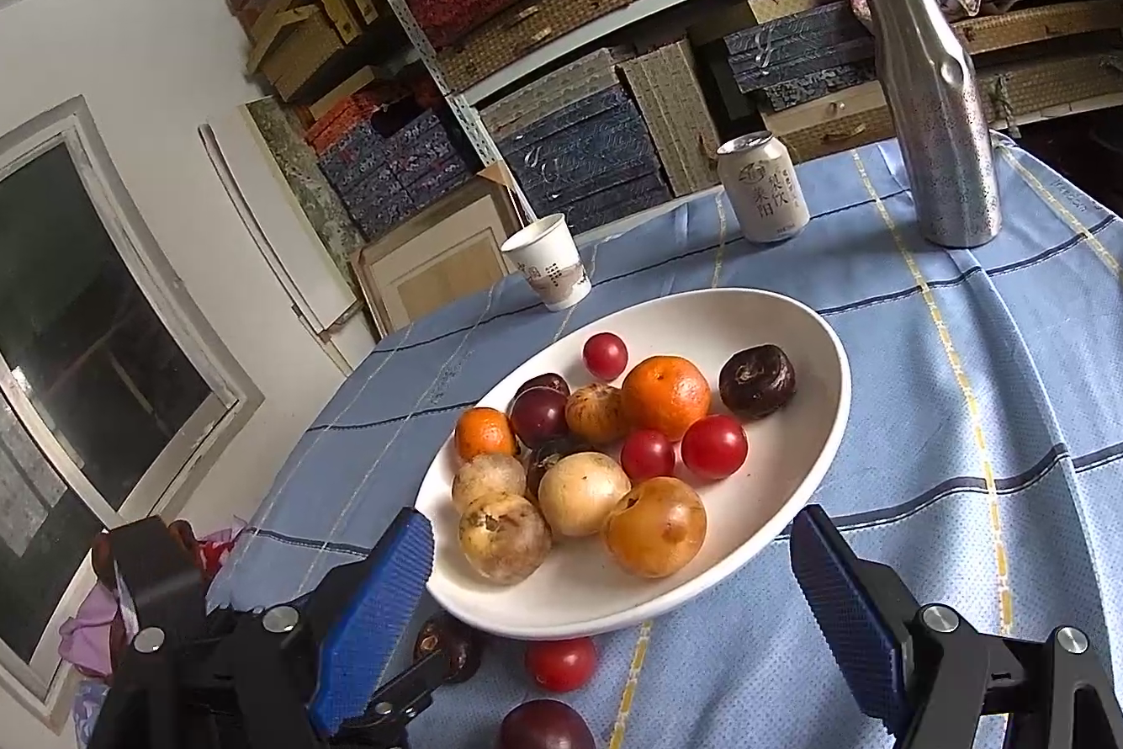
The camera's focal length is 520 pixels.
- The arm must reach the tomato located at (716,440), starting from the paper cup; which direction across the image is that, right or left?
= right
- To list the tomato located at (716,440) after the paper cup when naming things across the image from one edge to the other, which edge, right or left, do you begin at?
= left
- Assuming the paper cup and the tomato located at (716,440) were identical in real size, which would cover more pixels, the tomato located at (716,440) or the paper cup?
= the tomato
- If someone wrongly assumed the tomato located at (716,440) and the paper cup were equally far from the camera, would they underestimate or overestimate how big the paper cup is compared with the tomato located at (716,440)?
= underestimate
